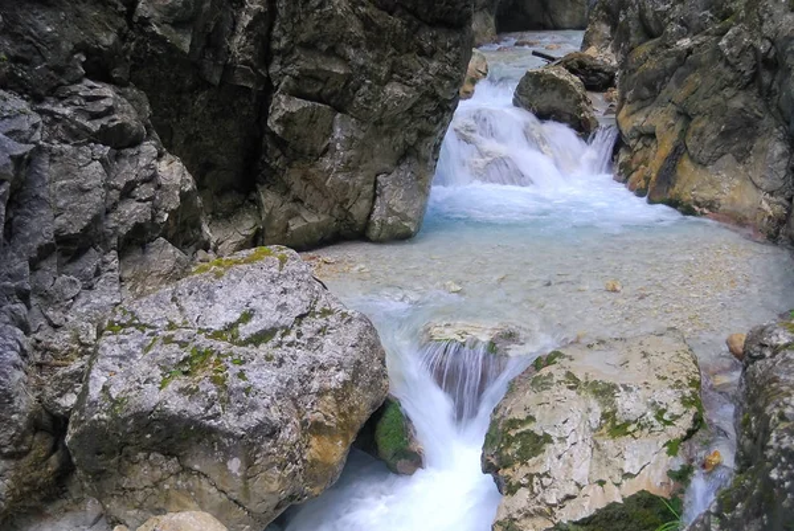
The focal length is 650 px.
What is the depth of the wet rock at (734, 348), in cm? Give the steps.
Opposite edges: (739, 332), (739, 360)
Actual size ≈ 28.1 cm
Size in pixels = 360 - 332 = 28 px
Distance = focal length × actual size / size in pixels = 650 × 28.1 / 28 = 652.3 cm
